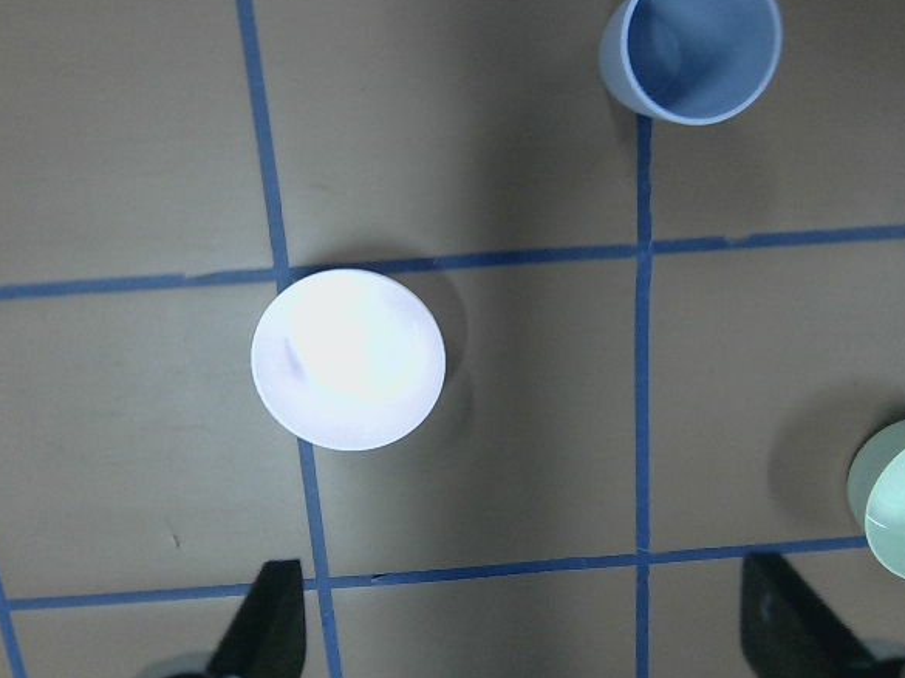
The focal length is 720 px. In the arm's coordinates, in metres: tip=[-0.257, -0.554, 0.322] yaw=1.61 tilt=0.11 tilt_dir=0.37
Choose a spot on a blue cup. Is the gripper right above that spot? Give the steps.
Blue cup: pixel (690, 51)
Spot straight below the gripper: (465, 294)
Offset right in the image ≈ 0.137 m
Offset up in the image ≈ 0.147 m
Image right, in the arm's axes = (cos(yaw), sin(yaw)) = (cos(1.61), sin(1.61)) = (-0.039, 0.999)
Image up, in the arm's axes = (-sin(yaw), cos(yaw)) = (-0.999, -0.039)
Move = offset right × image right + offset up × image up = 0.137 × (-0.039, 0.999) + 0.147 × (-0.999, -0.039) = (-0.152, 0.131) m
New position = tip + move = (-0.257, -0.554) + (-0.152, 0.131) = (-0.409, -0.423) m
Length of the move = √((-0.152)² + 0.131²) = 0.201 m
Lined up (within 0.02 m)? 0.201 ≥ 0.02, so no
